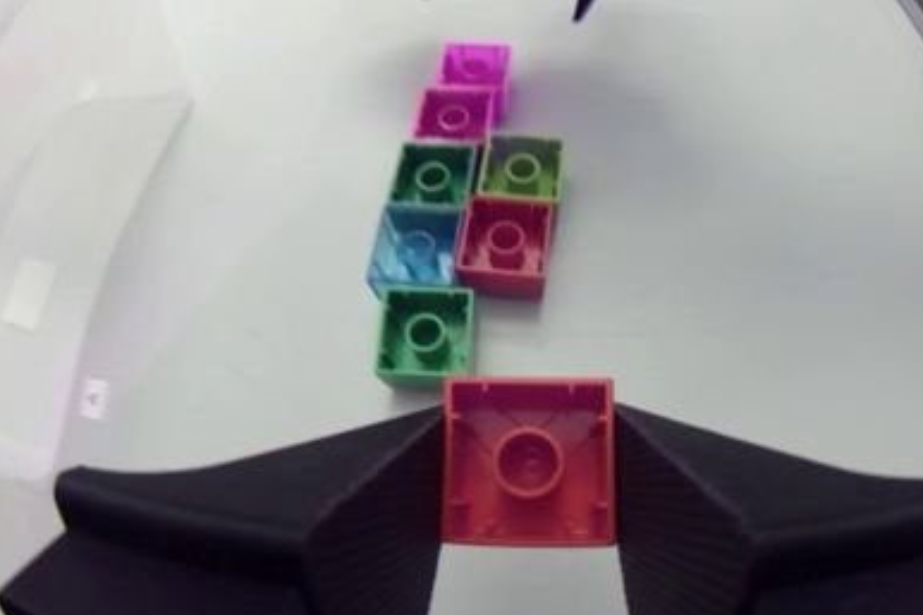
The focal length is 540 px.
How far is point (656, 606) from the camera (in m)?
0.067
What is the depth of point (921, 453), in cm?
17.9
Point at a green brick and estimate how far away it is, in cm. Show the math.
Location: (424, 352)
Opposite edges: (379, 337), (472, 337)
Span in the image = 472 − 379 = 93 px
True span ≈ 3.3 cm
Depth = focal length × true span / span in the image = 540 × 3.3 / 93 = 19.2 cm
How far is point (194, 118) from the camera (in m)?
0.253
